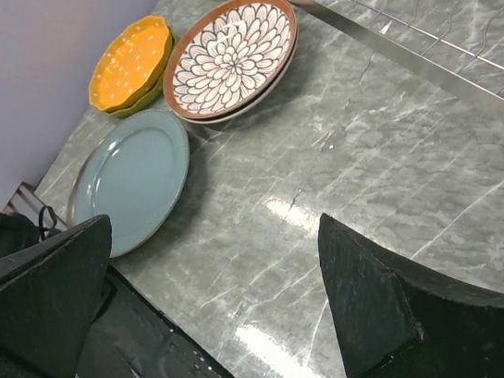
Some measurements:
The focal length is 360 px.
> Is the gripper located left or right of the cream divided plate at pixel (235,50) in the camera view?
left
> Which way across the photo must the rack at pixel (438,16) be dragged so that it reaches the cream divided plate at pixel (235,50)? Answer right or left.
left
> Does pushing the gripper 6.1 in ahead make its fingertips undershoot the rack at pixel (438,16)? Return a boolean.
true
